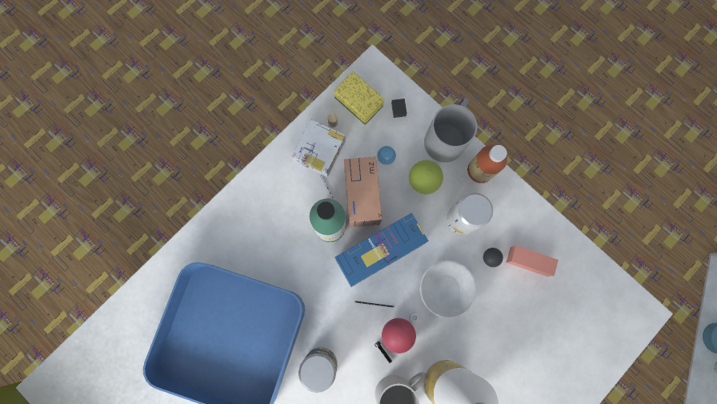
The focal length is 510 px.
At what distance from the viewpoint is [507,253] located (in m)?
1.064

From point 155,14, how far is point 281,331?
1621mm

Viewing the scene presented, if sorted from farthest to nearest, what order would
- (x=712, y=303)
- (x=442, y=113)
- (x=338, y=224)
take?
1. (x=712, y=303)
2. (x=442, y=113)
3. (x=338, y=224)

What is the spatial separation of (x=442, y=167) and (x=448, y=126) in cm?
9.3

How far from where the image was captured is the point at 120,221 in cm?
193.1

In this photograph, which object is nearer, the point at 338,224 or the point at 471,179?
the point at 338,224

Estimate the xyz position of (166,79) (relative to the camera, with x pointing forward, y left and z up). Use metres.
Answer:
(2.038, 0.763, 0.486)

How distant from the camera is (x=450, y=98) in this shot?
204.7 cm

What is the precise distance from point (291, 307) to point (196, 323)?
19.2cm

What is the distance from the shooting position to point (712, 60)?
2.100 meters

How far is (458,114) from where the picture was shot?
1040mm

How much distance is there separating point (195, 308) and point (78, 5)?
1680 mm

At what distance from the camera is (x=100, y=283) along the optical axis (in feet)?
6.192

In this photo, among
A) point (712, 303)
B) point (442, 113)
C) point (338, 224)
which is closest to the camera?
point (338, 224)

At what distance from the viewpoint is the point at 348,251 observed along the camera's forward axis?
964 mm

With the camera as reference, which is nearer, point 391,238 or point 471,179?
point 391,238

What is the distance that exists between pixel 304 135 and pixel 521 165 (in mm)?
1205

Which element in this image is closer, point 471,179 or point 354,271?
point 354,271

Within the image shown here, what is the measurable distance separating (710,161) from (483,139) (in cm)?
90.1

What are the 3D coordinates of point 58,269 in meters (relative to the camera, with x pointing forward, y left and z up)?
(1.893, 1.108, -0.250)

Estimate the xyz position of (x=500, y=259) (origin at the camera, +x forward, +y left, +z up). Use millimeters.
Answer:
(1026, -284, -115)

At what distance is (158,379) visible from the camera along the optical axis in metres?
0.977

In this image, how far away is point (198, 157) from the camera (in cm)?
198.2
